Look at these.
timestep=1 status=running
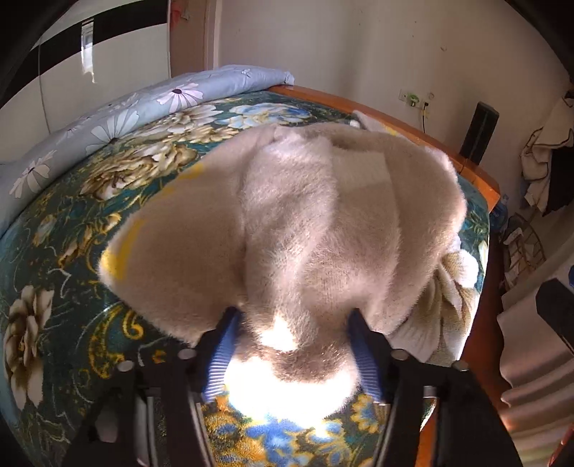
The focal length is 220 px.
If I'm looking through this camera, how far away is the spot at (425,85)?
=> 0.911 meters.
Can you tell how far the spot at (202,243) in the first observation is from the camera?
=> 0.128 meters.
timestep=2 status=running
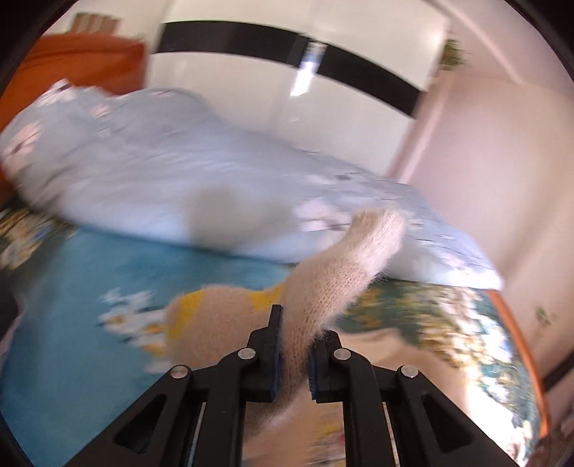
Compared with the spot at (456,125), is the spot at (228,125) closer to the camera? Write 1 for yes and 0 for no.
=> 1
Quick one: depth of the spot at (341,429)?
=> 0.185 meters.
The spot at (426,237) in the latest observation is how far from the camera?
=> 0.634 meters.
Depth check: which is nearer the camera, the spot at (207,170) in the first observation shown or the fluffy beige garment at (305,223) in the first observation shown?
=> The fluffy beige garment at (305,223) in the first observation shown.
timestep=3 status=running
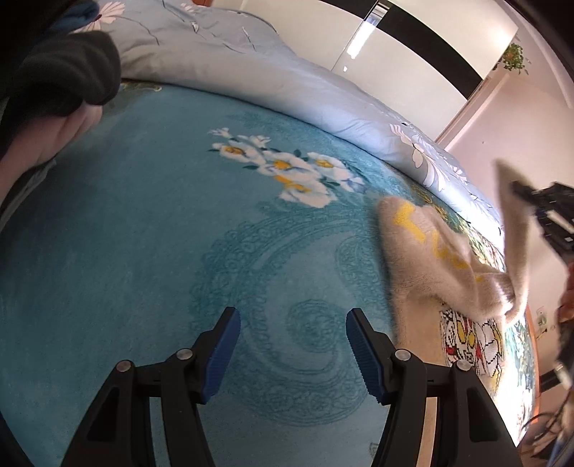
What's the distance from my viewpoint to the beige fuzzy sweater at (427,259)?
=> 0.210 meters.
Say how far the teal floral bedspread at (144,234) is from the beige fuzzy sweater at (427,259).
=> 0.272 meters.
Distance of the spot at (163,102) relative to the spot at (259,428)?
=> 0.432 meters.
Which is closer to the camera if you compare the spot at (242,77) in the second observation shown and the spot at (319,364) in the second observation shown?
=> The spot at (319,364) in the second observation shown.
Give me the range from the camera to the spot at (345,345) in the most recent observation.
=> 0.158 meters.
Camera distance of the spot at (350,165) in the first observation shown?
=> 0.186 meters.
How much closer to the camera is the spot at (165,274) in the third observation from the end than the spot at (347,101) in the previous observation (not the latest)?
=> 1.129 meters.
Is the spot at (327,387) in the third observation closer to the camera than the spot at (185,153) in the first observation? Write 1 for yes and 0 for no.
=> 1
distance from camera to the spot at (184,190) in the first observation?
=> 0.171 meters.
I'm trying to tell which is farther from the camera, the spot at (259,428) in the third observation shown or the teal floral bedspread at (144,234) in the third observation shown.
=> The teal floral bedspread at (144,234) in the third observation shown.
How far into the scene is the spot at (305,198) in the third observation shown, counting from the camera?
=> 0.243 meters.
